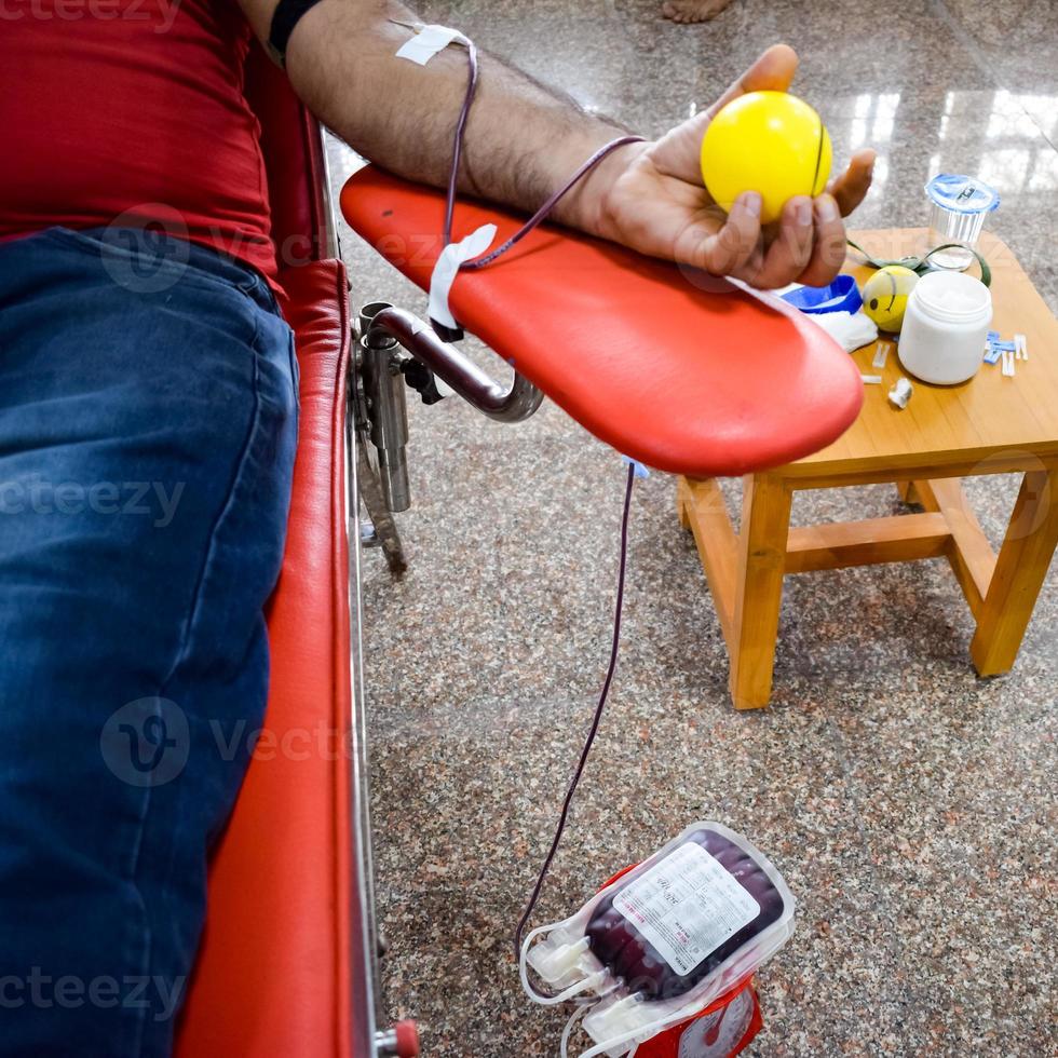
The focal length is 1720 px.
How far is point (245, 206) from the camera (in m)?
1.18
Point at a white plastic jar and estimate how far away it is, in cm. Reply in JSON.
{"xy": [946, 327], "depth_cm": 126.2}
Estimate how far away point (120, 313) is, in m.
1.05
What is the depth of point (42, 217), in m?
1.10
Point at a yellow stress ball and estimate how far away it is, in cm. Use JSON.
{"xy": [765, 151], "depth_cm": 87.7}
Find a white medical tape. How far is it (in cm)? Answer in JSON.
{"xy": [452, 270], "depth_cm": 94.4}
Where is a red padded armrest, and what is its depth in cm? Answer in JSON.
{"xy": [631, 339], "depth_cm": 87.6}
